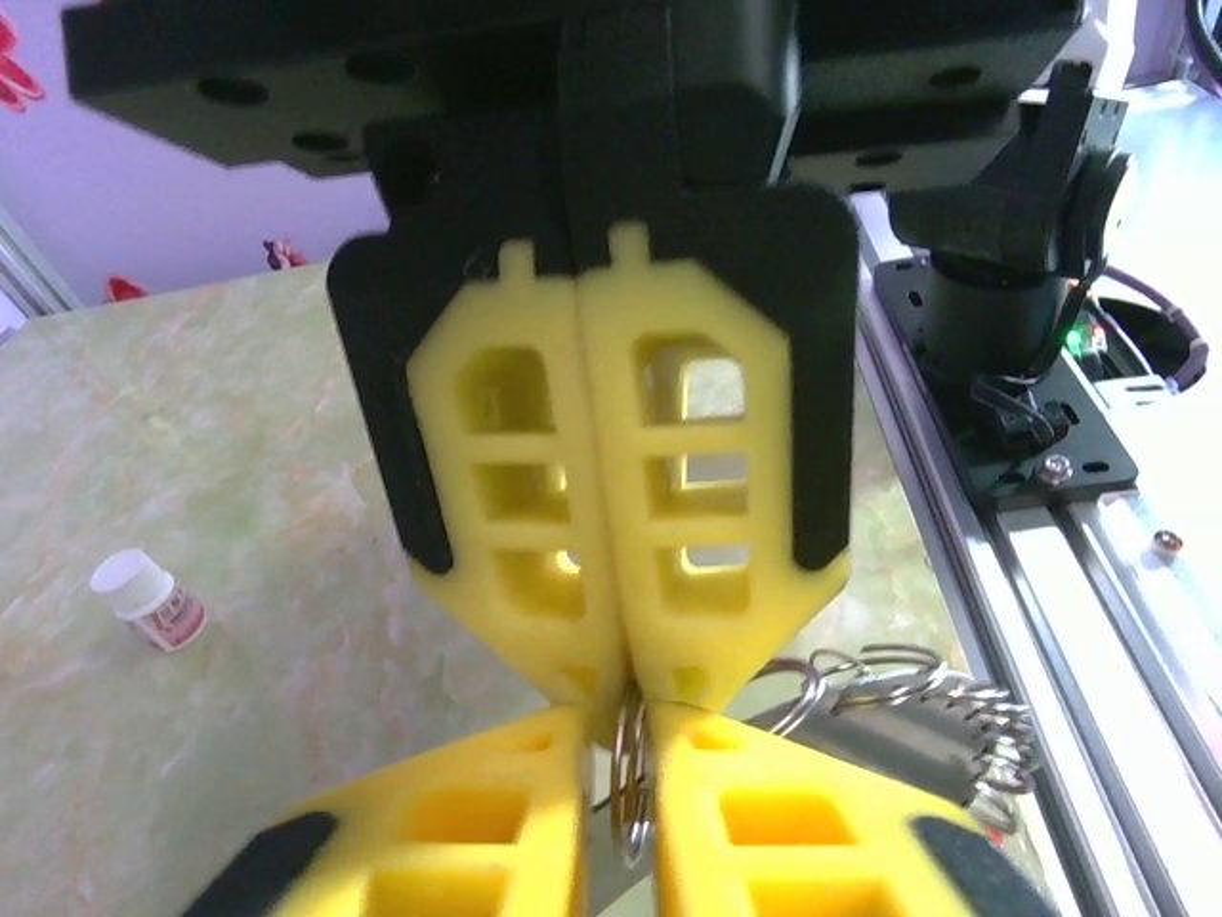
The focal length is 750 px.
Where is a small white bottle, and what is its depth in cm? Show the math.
Position in the image: (142, 593)
Endpoints: (103, 560), (194, 639)
Size in the image = √((194 − 103)² + (639 − 560)²) = 121 px
Actual size ≈ 5.7 cm
Distance = focal length × actual size ÷ size in the image = 750 × 5.7 ÷ 121 = 35.3 cm
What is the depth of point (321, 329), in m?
0.571
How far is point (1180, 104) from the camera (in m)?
0.548
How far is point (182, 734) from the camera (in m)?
0.336
